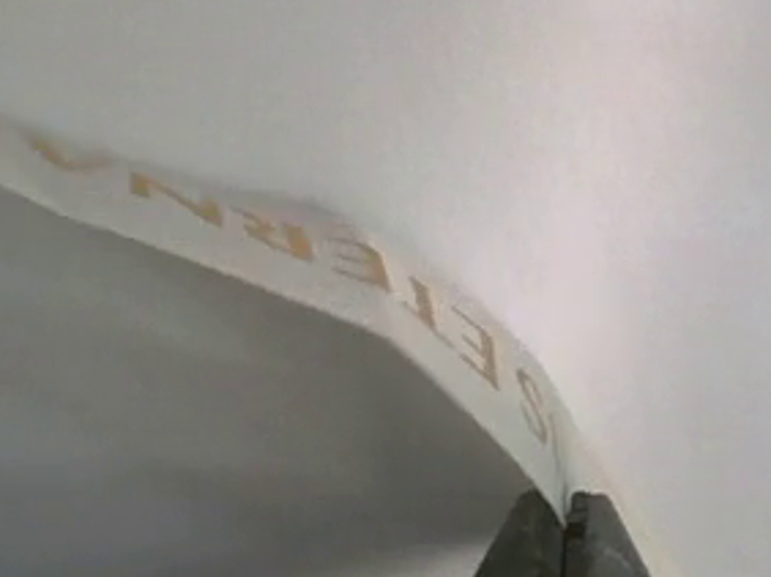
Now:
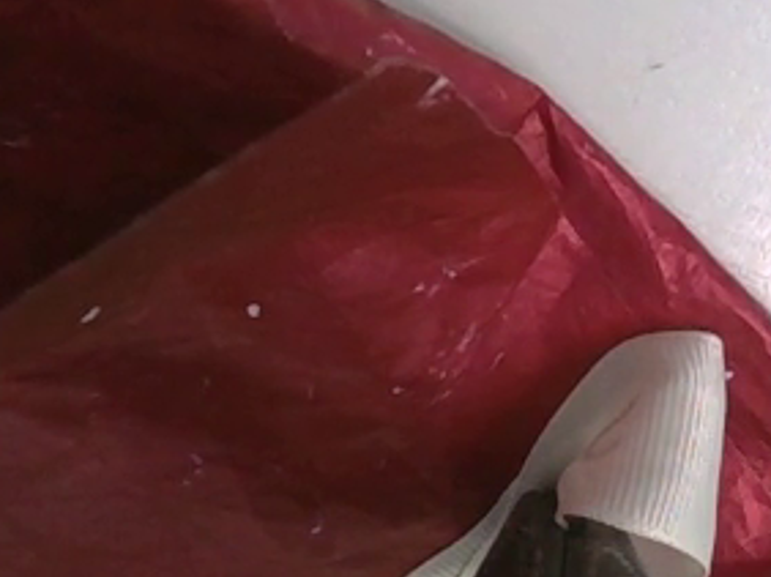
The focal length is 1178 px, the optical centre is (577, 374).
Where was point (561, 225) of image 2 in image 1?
out of view
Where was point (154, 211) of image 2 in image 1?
out of view
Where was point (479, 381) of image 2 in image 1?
out of view
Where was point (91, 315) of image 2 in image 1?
out of view
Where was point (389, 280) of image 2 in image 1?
out of view
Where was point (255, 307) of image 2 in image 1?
out of view
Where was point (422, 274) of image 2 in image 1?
out of view
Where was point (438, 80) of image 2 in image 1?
out of view
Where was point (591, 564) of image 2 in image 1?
on the gripper
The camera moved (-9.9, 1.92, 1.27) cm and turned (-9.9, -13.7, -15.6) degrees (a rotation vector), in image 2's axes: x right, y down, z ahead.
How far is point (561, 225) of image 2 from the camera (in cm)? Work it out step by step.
Same point in image 1: out of view, so can't triangulate
Estimated depth ≈ 12.9 cm
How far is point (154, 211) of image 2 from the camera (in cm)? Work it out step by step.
Same point in image 1: out of view, so can't triangulate
Estimated depth ≈ 12.2 cm
